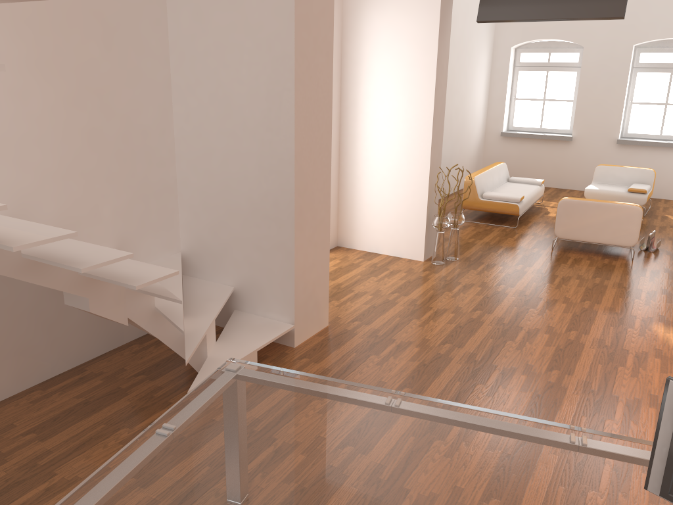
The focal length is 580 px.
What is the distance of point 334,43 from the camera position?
6299mm

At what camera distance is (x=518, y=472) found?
189cm

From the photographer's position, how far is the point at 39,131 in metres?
3.55

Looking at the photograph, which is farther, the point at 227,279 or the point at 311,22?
the point at 227,279

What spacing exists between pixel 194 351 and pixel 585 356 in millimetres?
2868

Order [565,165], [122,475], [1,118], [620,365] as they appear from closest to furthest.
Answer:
[122,475], [1,118], [620,365], [565,165]

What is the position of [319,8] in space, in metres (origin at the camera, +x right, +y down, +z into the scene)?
(-0.12, -1.66, 3.97)

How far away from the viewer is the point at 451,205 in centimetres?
956

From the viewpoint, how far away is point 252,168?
4.21m

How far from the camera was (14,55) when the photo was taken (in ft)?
11.0

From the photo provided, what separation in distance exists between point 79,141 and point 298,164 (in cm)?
144

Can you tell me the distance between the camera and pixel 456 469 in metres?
1.90

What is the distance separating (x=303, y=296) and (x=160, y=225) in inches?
49.5

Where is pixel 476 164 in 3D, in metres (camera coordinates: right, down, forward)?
(2.78, -1.76, 11.59)

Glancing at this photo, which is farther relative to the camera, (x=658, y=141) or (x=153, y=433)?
(x=658, y=141)

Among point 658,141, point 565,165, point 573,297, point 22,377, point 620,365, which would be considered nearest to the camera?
point 22,377

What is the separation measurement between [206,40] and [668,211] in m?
8.31

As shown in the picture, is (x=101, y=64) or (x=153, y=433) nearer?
(x=153, y=433)

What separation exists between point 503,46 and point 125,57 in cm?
898

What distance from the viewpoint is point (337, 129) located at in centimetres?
666

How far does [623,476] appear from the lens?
6.19 feet

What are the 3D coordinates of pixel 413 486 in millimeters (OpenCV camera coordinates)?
(241, 730, 1817)

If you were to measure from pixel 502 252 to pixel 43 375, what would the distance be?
5.08 meters
